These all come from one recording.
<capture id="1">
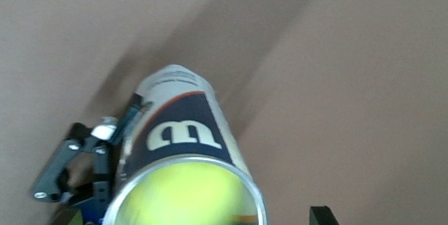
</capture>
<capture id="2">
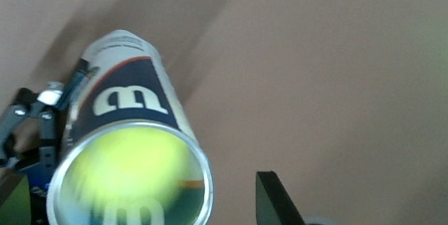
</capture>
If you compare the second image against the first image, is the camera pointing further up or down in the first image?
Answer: up
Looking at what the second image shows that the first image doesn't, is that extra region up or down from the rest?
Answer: down
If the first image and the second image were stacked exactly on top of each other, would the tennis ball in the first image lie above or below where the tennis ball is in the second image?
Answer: below
